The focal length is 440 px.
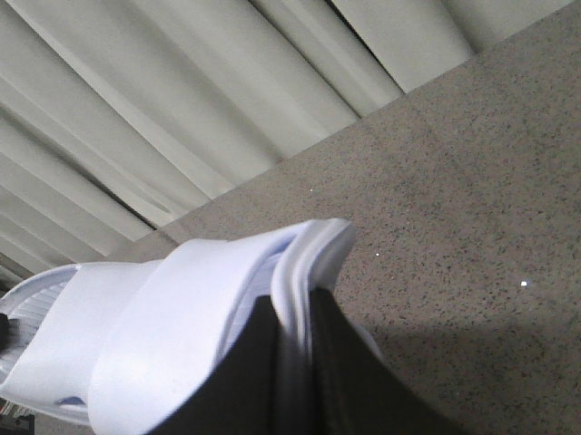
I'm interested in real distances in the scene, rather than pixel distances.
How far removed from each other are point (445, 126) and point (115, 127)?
589 mm

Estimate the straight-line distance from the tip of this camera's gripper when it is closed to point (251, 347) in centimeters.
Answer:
3.1

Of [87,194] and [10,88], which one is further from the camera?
[87,194]

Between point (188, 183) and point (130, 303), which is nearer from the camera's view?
point (130, 303)

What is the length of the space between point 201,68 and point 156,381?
627mm

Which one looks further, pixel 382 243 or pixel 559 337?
pixel 382 243

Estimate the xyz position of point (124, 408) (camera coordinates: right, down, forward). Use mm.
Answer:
(-52, 61, 137)

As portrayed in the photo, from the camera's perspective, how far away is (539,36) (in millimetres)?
461

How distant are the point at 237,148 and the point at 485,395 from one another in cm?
58.0

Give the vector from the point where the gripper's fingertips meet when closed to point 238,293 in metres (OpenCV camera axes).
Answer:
(-0.017, -0.006, 0.017)

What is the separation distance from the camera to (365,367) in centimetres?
7.9

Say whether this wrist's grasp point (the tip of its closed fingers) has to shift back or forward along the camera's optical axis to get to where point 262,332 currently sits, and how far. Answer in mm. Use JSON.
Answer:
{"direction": "back", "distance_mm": 25}

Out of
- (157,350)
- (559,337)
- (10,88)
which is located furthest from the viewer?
(10,88)

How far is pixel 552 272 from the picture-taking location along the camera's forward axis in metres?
0.28

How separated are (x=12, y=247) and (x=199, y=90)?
0.77m

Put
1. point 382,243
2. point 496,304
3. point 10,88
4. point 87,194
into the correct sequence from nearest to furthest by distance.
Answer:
point 496,304
point 382,243
point 10,88
point 87,194

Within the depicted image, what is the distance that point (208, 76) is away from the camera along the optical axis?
2.294 ft

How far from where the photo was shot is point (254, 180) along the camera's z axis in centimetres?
78.8

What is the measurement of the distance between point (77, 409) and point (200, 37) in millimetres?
550

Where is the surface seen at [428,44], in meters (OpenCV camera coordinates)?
(0.159, -0.195, 0.533)

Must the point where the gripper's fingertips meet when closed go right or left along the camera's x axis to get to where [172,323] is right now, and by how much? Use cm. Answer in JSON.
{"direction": "left", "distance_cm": 3.9}

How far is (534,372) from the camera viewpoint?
24.6cm

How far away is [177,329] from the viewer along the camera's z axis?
140mm

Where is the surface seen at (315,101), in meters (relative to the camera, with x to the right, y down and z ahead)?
(0.031, -0.155, 0.643)

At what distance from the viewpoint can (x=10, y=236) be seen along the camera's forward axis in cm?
112.0

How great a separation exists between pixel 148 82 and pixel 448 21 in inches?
17.60

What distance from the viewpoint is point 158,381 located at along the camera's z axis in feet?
0.43
